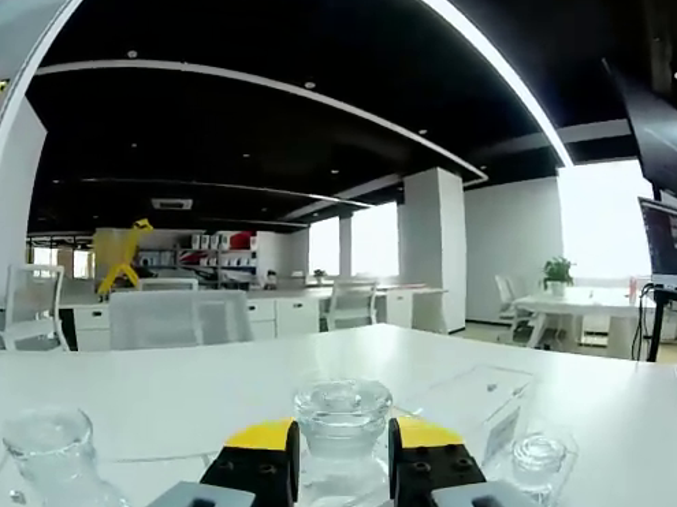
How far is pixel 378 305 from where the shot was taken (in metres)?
2.89

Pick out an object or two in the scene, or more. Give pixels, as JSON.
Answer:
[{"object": "clear label stand", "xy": [482, 398]}, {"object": "clear glass reagent bottle", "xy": [342, 455]}, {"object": "white table", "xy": [607, 412]}]

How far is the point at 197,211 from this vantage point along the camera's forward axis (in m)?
5.37

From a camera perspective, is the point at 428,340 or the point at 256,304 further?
the point at 256,304

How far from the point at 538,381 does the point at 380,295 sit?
2.47m

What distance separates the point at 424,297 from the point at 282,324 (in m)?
2.50

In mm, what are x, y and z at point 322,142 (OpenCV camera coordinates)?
(-221, -1486, 3675)

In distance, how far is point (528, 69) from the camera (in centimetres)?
192.9

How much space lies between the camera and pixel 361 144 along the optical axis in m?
3.75

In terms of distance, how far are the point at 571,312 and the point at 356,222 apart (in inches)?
181.27

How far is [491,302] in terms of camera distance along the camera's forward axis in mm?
4557

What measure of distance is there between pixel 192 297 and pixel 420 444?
86.2 cm

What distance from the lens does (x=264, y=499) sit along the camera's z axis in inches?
1.93

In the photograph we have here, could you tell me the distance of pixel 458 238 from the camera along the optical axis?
429.7 cm

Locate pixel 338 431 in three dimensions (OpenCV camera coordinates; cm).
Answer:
(0.0, 6.1, 8.7)

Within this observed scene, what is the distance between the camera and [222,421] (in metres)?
0.32

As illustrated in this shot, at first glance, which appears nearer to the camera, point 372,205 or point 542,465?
point 542,465

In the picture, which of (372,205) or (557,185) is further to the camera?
(372,205)
